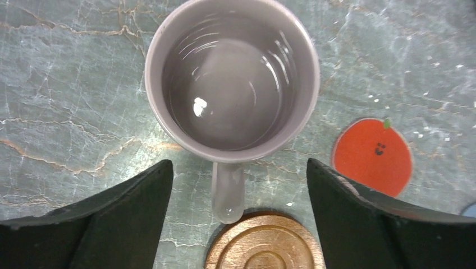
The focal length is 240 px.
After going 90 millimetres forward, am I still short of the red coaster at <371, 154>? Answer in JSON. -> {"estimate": false}
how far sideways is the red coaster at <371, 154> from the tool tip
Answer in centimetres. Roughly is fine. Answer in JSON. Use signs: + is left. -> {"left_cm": -13}
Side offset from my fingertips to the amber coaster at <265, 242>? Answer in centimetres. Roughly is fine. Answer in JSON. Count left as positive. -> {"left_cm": -2}
